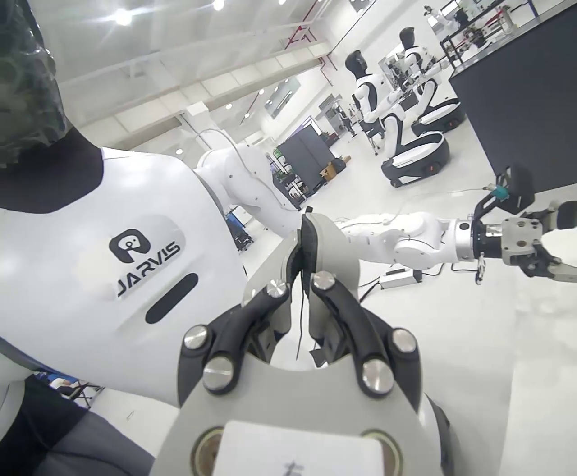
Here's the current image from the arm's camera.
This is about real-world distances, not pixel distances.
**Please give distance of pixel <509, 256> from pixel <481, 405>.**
about 84.7 cm

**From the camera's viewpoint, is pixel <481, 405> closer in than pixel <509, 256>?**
no

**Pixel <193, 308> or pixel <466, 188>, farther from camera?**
pixel <466, 188>

